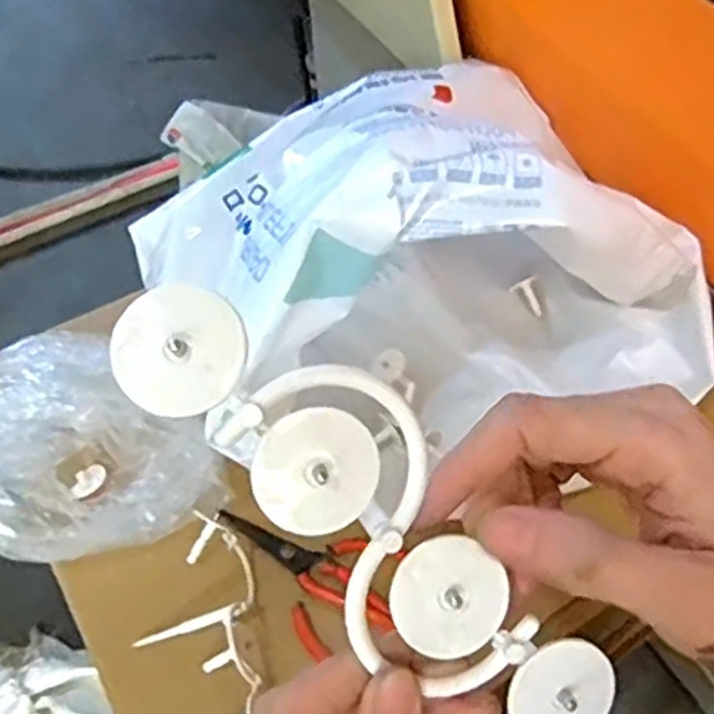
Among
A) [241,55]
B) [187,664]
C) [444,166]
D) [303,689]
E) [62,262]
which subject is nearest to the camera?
[303,689]

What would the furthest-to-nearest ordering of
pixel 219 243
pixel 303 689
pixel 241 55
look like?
pixel 241 55 → pixel 219 243 → pixel 303 689

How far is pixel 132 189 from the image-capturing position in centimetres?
181.9

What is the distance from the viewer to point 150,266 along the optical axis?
0.744 meters

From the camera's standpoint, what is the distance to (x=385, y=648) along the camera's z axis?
0.238 meters

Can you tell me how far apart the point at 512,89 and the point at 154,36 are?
5.083 ft

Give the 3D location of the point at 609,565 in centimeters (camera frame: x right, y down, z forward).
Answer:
(6.4, 5.3, 20.6)

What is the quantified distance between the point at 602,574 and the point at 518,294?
1.934 feet

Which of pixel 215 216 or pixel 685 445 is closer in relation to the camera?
pixel 685 445

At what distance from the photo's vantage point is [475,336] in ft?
2.369

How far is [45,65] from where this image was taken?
2054mm

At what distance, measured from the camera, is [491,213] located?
540mm

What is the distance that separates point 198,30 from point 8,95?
477 mm

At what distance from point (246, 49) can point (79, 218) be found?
1.780ft

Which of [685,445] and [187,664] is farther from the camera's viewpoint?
[187,664]

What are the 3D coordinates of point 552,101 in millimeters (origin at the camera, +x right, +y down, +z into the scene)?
(175, -230, 724)

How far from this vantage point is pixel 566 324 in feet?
2.447

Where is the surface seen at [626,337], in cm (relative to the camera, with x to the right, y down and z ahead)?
(23.3, -1.7, 69.9)

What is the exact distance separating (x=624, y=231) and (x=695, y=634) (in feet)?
1.389

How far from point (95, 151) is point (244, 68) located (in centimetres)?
38.4

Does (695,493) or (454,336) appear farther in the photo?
(454,336)

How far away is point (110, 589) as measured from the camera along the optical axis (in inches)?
24.56

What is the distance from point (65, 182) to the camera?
6.090 ft
